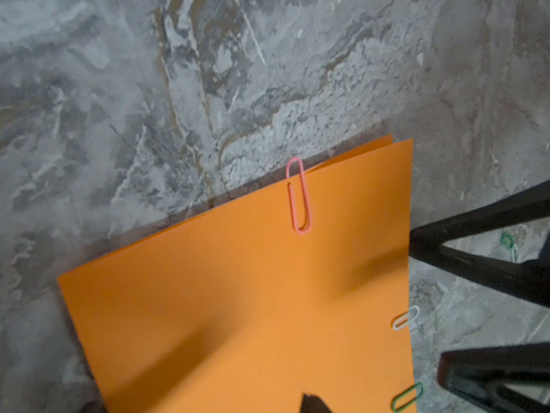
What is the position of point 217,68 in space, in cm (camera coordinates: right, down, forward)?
(-1.9, -4.1, 10.6)

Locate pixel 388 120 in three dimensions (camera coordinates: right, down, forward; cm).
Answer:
(5.0, -3.6, 16.9)

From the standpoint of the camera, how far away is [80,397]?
3.19 inches

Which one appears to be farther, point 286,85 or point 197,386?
point 286,85

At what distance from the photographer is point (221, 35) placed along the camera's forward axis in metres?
0.106

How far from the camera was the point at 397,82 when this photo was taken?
17.2cm

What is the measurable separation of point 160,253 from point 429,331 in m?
0.181

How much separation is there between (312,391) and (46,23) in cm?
15.4

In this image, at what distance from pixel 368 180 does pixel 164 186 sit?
0.307ft

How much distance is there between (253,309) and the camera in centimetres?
11.7

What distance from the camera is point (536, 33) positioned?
0.275 m

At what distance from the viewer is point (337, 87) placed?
14.4 centimetres

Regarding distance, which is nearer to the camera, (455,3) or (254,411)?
(254,411)

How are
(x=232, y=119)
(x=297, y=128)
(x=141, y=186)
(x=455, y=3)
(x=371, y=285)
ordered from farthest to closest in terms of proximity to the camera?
(x=455, y=3) → (x=371, y=285) → (x=297, y=128) → (x=232, y=119) → (x=141, y=186)

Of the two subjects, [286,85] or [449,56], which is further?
[449,56]

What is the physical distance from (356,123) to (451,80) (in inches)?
3.27

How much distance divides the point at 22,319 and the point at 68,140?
0.044 meters

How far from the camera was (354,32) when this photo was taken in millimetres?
149

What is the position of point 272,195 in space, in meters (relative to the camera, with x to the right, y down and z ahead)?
(-0.002, -0.003, 0.120)

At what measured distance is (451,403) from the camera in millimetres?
244

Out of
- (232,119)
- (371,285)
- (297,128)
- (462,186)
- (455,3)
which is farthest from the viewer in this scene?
(462,186)

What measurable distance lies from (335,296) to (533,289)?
0.105 m

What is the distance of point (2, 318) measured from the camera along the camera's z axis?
6.8 cm
